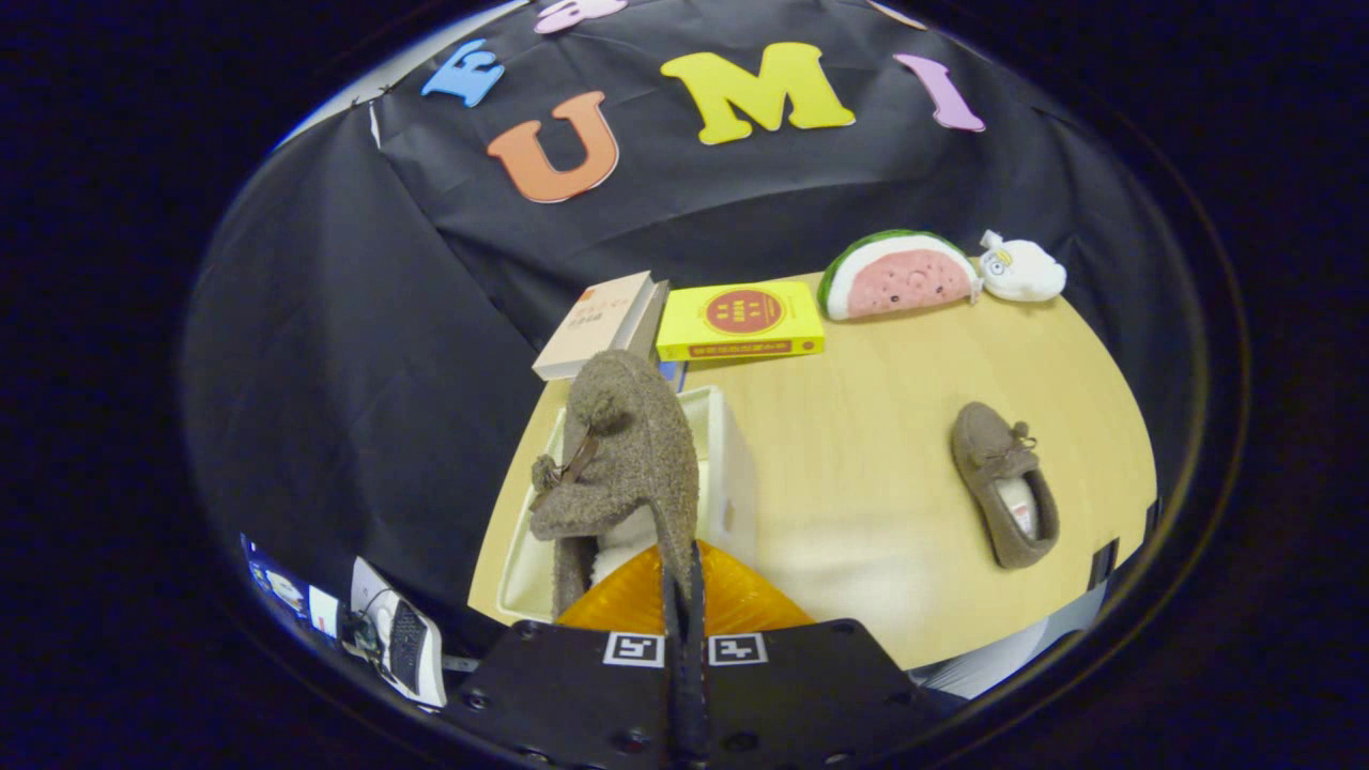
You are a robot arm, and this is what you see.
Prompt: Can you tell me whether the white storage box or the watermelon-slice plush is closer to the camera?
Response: The white storage box.

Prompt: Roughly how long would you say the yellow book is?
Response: About 26.4 centimeters.

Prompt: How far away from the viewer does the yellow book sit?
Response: About 54.9 centimeters.

